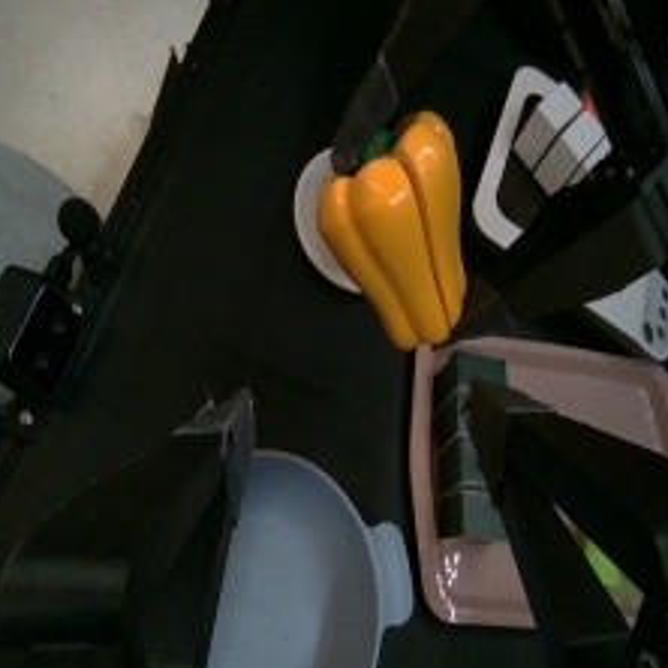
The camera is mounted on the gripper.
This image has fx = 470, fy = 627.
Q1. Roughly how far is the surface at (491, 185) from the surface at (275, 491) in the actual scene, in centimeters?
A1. Approximately 23.6 centimeters.

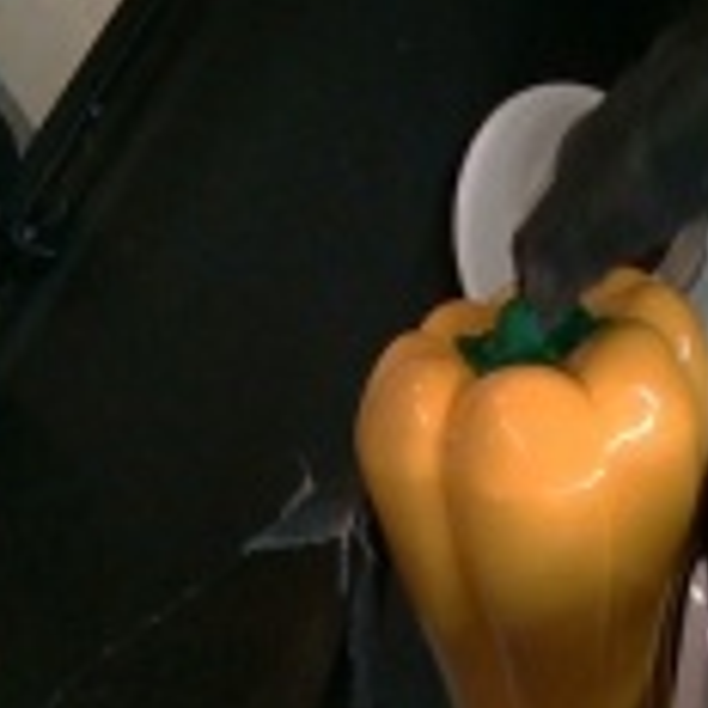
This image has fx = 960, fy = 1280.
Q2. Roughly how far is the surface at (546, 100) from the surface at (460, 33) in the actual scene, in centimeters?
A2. Approximately 3.8 centimeters.

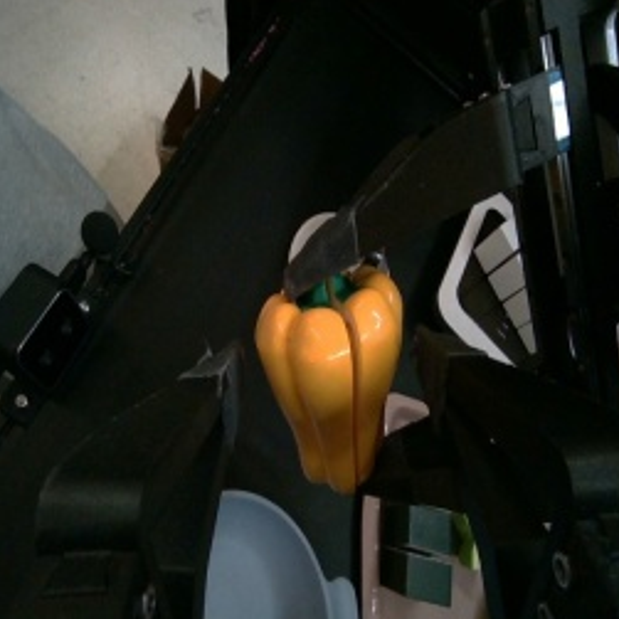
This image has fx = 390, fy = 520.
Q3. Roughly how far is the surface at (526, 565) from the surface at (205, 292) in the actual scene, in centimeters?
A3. Approximately 25.8 centimeters.

